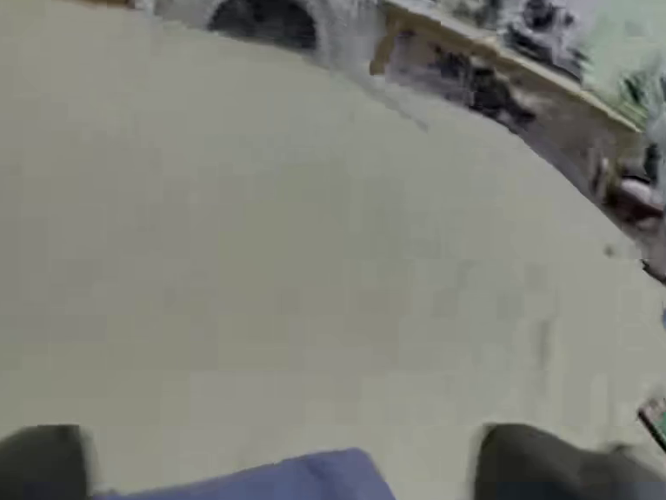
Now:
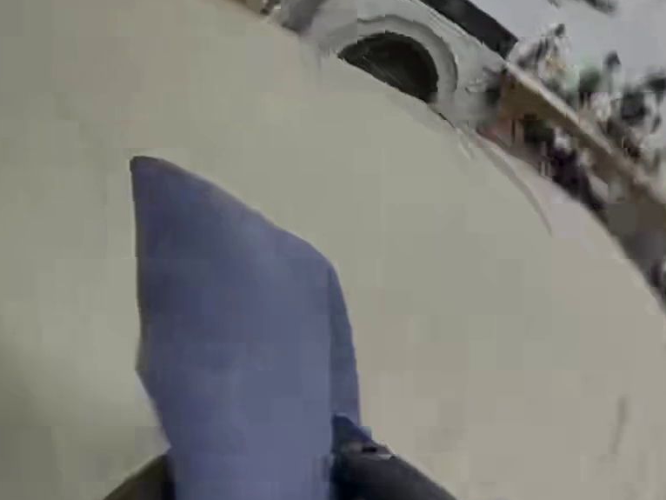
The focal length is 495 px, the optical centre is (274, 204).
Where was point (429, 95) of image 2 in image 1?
[311, 43]
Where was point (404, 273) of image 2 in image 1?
[245, 247]
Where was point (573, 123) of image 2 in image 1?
[476, 42]
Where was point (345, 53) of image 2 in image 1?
[214, 20]
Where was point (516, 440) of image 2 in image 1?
[402, 415]
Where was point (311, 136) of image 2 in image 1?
[139, 121]
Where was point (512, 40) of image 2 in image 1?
out of view
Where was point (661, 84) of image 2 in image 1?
out of view
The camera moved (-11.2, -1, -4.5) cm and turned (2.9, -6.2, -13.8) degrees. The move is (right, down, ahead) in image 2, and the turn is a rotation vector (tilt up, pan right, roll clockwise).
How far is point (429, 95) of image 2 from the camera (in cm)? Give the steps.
Same point in image 1: (311, 43)
Lens distortion: too large to triangulate
Depth by eye ≈ 152.0 cm
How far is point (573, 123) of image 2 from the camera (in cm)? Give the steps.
Same point in image 1: (476, 42)
Lens distortion: too large to triangulate
Depth by eye ≈ 147.3 cm
